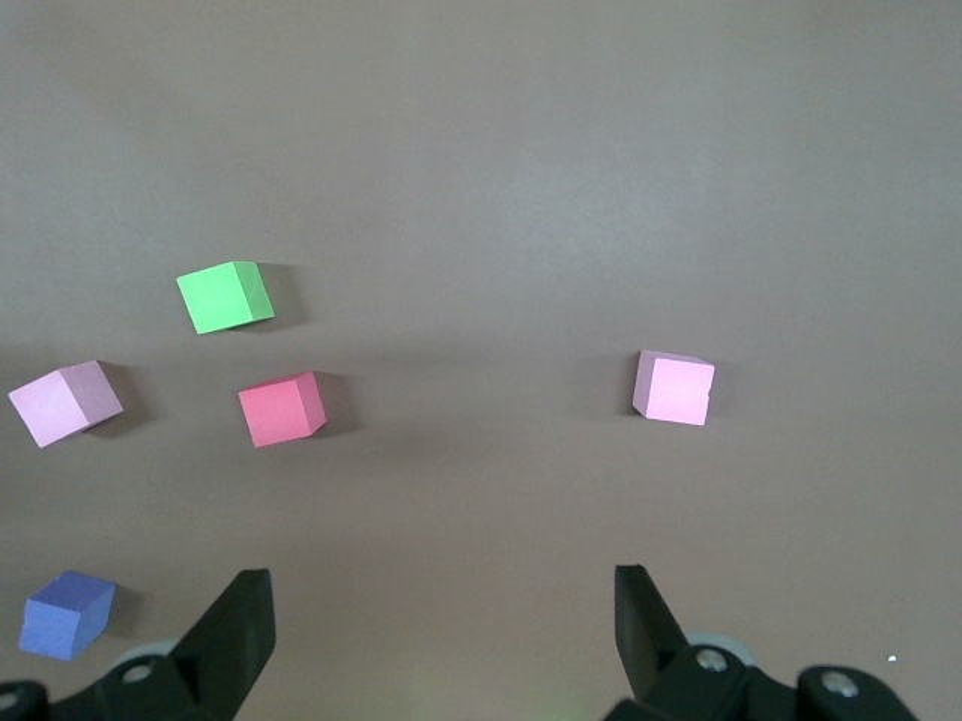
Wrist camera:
Query: Sharing only one half of the picture, right or left, which half would mostly show the blue block at (x=68, y=612)?
Result: Left
Query: Using top-left origin pixel coordinates, which of the blue block at (x=68, y=612) or the purple block at (x=71, y=398) has the maximum vertical coordinate?
Result: The blue block
Query: Suppose you stand behind the camera facing the same way. Which shoulder, right or left, is the green block at (x=226, y=296) farther from?
Result: Right
Query: With pixel rows counted downward from the top edge, which has the larger row number, the blue block at (x=68, y=612) or the green block at (x=226, y=296)?
Result: The blue block
Query: To wedge a folded napkin into the gap between the pale pink block at (x=672, y=383) and the purple block at (x=71, y=398), which side of the pale pink block at (x=672, y=383) should it go against, from the camera's view: right or left?
Result: Left
Query: If you edit the photo so the green block at (x=226, y=296) and the pale pink block at (x=672, y=383) trade places, would the pale pink block at (x=672, y=383) then be on the right or left of the green block at (x=226, y=296)?
Result: Left
